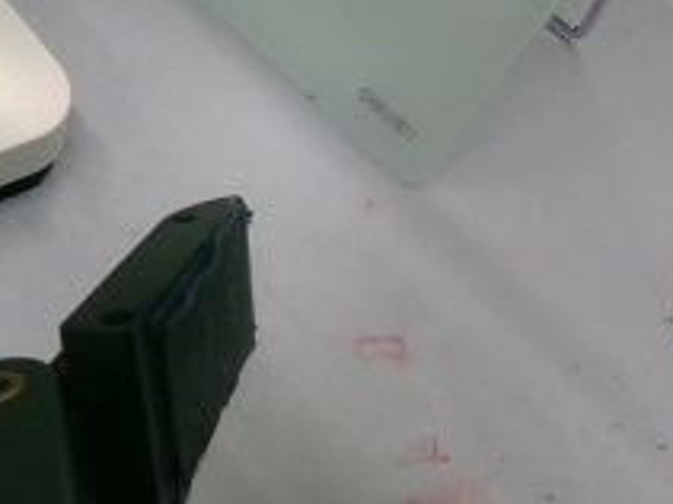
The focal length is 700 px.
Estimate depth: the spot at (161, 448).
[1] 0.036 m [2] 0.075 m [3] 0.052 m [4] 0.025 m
2
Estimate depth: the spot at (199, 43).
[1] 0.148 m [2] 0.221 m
2
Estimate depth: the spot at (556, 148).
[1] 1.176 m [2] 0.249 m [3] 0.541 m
2
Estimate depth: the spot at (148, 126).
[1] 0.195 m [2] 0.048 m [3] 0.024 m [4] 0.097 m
1
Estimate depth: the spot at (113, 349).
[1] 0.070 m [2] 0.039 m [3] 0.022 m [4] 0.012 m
1
